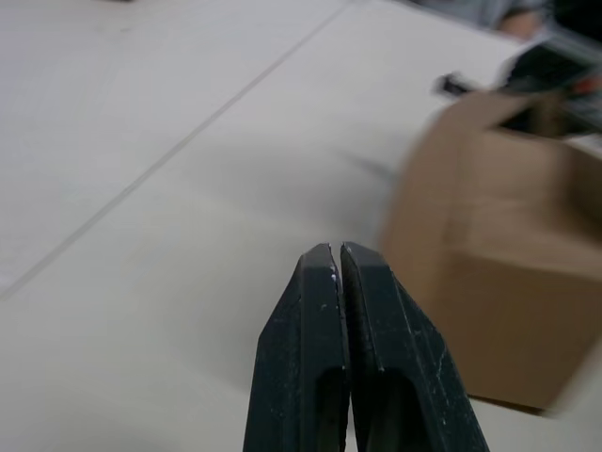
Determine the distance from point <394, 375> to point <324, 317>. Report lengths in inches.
0.6 inches
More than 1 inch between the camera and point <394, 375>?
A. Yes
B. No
A
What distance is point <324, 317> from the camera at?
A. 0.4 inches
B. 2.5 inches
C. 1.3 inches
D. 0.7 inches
B
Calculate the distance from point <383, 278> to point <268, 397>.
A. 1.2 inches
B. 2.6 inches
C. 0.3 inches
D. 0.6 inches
A
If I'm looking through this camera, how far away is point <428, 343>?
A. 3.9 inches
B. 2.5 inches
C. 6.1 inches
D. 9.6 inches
B
